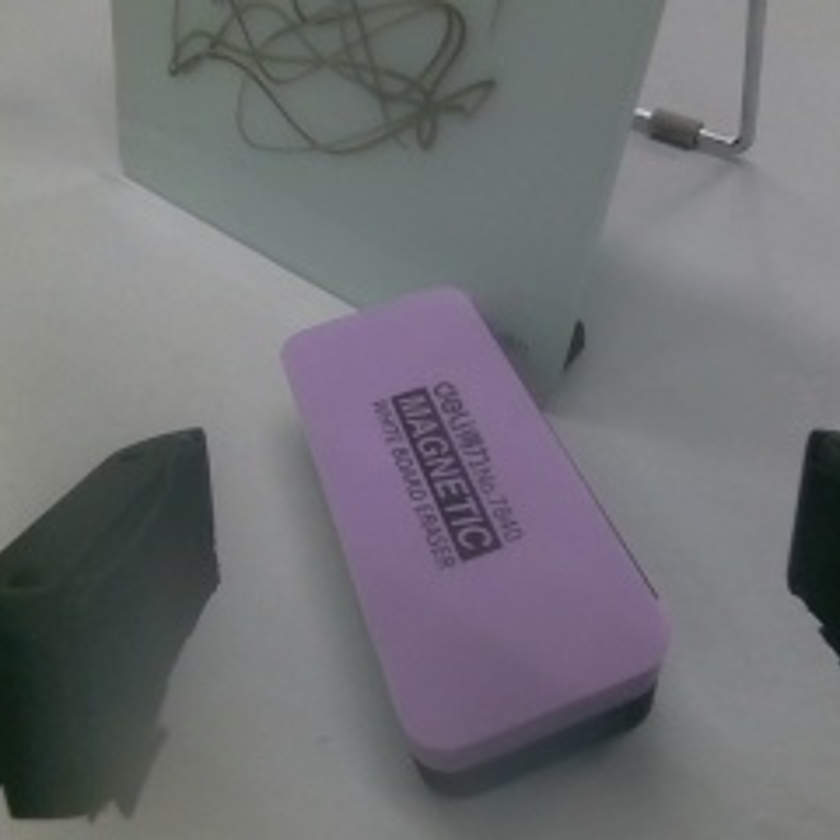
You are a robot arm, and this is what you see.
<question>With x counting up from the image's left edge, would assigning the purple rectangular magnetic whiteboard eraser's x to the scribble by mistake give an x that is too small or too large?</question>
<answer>Too large.</answer>
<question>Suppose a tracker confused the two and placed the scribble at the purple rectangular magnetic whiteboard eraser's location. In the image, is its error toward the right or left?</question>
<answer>Right.</answer>
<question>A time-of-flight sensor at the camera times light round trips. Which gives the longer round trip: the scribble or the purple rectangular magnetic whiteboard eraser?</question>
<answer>The scribble.</answer>
